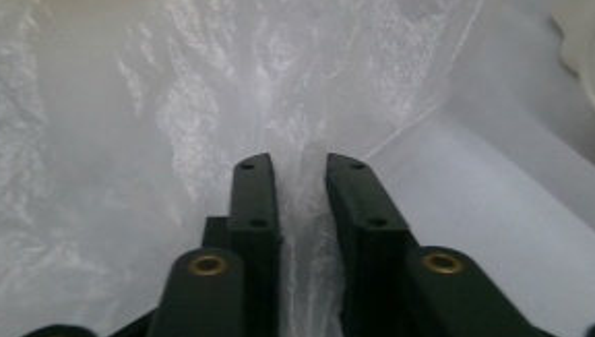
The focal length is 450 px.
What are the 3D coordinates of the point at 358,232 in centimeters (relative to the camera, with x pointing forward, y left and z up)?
(7.2, -0.9, -1.0)

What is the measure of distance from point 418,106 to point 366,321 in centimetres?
6.6

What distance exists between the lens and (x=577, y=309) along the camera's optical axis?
11.0 cm

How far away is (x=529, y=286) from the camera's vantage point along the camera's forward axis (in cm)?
11.1

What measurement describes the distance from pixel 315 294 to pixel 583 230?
0.078 m

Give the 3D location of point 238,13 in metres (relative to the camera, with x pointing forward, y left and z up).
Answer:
(0.143, 0.019, 0.050)

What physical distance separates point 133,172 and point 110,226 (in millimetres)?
15

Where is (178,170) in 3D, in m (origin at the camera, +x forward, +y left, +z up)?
(0.104, 0.028, 0.000)

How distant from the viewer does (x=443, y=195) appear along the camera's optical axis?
0.121 m

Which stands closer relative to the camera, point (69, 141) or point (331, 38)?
point (69, 141)

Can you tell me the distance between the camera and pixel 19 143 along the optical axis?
0.348 ft

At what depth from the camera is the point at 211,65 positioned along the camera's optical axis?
0.420 ft

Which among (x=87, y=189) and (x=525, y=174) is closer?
(x=87, y=189)

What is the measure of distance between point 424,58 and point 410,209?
4.6 cm

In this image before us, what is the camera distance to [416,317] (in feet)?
0.206

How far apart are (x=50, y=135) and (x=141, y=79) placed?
2.9cm

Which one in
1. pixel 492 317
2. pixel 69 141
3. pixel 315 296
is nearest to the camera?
pixel 492 317

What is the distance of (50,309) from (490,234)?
4.04 inches

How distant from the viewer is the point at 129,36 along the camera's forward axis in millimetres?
136

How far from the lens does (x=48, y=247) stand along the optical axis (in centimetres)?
9.1

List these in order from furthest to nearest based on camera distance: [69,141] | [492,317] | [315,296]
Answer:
[69,141]
[315,296]
[492,317]

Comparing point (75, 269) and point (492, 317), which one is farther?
point (75, 269)

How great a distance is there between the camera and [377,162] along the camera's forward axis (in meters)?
0.107
